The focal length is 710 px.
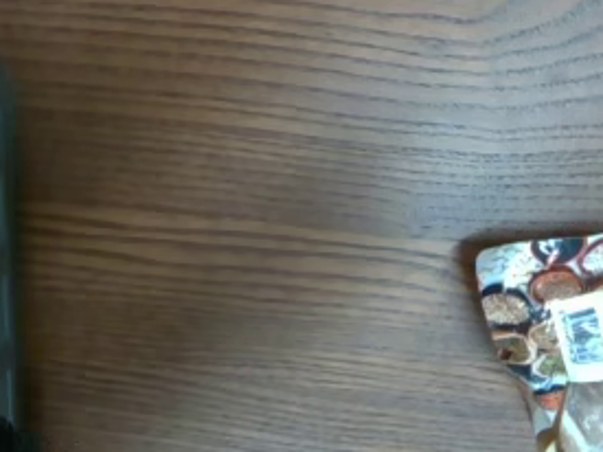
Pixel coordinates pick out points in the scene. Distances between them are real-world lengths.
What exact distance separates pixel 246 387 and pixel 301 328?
0.037m

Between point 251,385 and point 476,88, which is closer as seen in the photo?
point 476,88

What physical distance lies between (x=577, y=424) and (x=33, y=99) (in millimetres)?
272

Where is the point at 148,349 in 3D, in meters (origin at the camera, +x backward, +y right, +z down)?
(-0.326, -0.067, 0.055)

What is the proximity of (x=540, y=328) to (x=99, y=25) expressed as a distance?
0.736 ft

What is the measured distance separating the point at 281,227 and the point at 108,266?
0.078m

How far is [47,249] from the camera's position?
1.056 feet

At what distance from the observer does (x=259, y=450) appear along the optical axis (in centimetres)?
33.0

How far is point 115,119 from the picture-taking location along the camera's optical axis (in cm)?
31.3

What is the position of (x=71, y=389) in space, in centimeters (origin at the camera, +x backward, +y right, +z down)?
(-33.0, -10.1, 7.2)

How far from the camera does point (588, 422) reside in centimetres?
29.9

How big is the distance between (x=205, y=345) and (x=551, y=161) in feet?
0.573

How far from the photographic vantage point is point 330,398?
0.326 m

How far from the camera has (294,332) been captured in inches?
12.69

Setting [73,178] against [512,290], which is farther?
[73,178]

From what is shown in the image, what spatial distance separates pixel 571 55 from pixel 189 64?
16.6 centimetres

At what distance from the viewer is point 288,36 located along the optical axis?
0.305 m

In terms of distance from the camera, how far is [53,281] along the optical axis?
1.062 feet

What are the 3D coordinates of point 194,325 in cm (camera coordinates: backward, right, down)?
(-32.4, -4.7, 4.4)

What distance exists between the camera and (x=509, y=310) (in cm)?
29.2
